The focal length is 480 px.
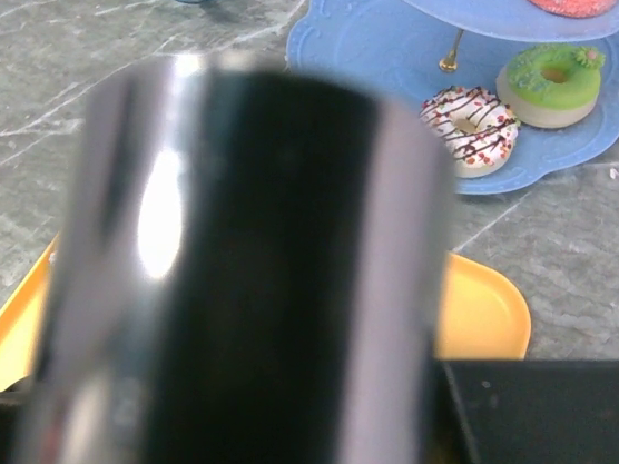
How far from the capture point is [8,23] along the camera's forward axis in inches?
17.13

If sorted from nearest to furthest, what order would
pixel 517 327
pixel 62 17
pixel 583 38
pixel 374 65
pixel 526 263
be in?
1. pixel 583 38
2. pixel 517 327
3. pixel 526 263
4. pixel 374 65
5. pixel 62 17

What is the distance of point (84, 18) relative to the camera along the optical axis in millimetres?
438

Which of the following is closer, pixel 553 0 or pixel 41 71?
pixel 553 0

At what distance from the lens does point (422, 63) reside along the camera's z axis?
40.9 cm

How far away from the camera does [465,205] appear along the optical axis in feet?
1.17

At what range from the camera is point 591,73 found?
1.180 feet

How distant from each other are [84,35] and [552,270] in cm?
43.5

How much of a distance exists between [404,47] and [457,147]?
127 millimetres

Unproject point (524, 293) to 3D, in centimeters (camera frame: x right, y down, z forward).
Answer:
(14.0, 4.0, 33.0)

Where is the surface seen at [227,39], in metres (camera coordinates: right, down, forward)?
(-0.074, -0.172, 0.426)

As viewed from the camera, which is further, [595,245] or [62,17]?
[62,17]

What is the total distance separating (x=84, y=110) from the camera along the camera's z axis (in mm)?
390

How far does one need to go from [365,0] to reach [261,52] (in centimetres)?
10.8

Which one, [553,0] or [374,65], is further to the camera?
[374,65]

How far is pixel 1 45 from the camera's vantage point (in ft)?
1.39

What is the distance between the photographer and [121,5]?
0.45 metres

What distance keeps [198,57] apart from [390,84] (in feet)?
0.55

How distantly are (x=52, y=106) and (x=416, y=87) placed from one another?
305 mm

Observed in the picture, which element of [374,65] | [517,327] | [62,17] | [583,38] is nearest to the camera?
[583,38]

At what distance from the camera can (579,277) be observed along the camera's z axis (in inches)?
13.19

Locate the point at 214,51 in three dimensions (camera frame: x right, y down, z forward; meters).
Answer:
(-0.084, -0.159, 0.420)

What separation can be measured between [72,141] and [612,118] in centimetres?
41.7
